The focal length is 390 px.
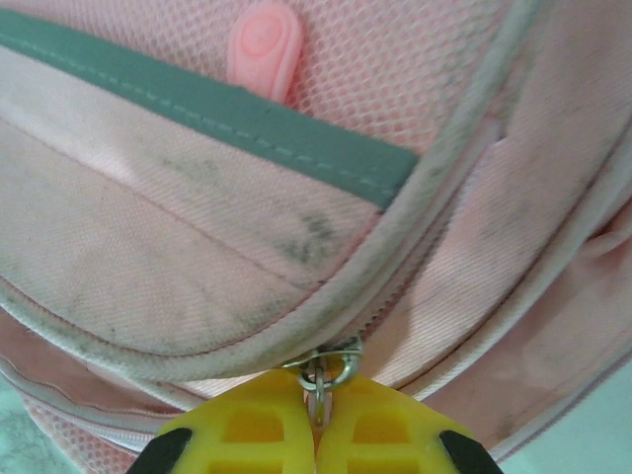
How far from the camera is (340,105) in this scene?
0.072 metres

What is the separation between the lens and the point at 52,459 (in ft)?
0.788

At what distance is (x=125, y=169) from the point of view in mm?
85

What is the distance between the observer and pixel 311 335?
72 mm

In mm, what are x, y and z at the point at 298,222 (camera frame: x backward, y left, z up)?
(-72, 3, 3)

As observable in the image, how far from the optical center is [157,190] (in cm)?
8.3

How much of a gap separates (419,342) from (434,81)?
0.218ft

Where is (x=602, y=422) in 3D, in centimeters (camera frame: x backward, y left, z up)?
(-15.5, -11.5, -7.3)

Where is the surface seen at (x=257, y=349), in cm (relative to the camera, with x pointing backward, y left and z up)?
(-7.2, 1.1, -2.0)

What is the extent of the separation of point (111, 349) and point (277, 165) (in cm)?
5.2

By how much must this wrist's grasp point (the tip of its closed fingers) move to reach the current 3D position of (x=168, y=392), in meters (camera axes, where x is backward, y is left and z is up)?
(-0.010, 0.040, -0.005)

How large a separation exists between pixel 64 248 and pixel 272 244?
0.052m

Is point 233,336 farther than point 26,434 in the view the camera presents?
No

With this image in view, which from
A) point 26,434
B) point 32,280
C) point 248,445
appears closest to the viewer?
point 248,445

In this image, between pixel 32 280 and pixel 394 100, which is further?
pixel 32 280

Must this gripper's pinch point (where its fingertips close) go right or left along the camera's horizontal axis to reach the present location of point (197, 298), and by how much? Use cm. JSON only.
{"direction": "left", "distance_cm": 2.4}

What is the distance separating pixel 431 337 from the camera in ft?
0.338

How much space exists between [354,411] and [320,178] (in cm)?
4.3

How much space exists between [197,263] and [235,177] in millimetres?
19

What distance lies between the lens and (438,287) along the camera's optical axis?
0.326ft

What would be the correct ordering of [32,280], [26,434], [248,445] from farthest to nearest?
[26,434] → [32,280] → [248,445]

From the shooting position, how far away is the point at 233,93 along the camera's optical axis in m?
0.075

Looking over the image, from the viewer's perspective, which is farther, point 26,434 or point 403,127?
point 26,434

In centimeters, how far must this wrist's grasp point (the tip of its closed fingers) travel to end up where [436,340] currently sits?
3.5

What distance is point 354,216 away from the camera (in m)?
0.068

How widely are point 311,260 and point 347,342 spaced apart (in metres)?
0.021

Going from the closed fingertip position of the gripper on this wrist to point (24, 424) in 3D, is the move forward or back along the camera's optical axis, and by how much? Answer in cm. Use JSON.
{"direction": "forward", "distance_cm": 15.8}
